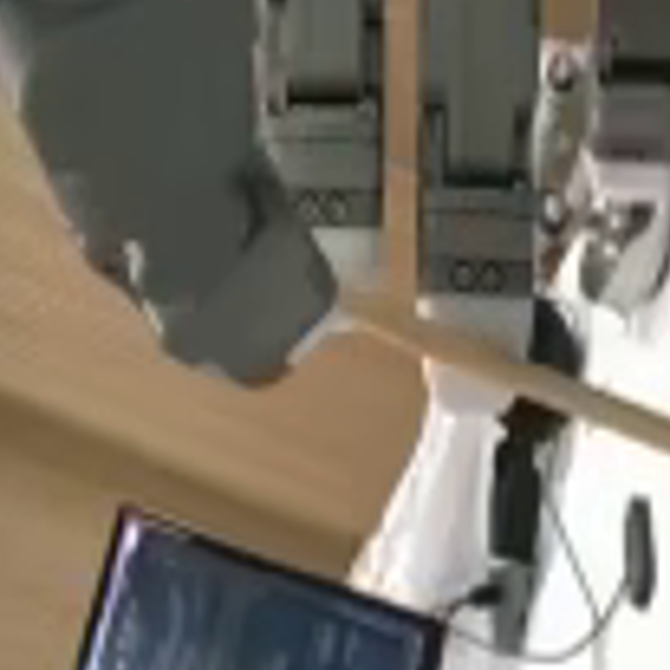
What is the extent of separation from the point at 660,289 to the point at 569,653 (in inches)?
9.14

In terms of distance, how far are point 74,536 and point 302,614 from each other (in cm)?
192.8

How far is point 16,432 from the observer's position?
8.886 feet

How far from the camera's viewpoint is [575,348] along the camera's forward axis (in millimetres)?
902

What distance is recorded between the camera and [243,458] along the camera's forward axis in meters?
2.530

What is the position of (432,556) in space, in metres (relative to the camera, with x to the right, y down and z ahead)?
(0.103, 0.173, 0.939)

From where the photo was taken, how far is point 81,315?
2613 mm

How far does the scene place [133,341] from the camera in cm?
259.8

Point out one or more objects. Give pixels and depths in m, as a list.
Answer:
- chopstick (653, 432): 0.160 m

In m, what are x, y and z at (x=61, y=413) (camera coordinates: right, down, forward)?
(-0.729, 0.154, 2.561)

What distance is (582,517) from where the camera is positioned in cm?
77.1

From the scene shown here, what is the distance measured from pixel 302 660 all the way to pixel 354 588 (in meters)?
0.068

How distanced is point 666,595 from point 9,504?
239.8cm

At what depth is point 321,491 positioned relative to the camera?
98.88 inches

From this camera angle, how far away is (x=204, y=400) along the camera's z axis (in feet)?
8.418
